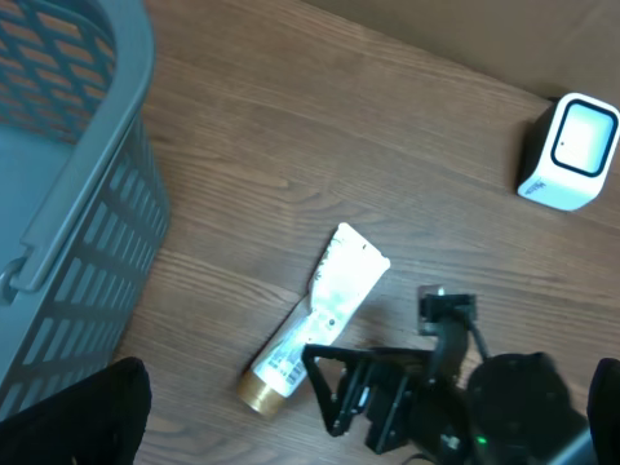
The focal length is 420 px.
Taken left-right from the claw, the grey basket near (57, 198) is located 14.3cm left.
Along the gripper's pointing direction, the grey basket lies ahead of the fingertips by 11.1cm.
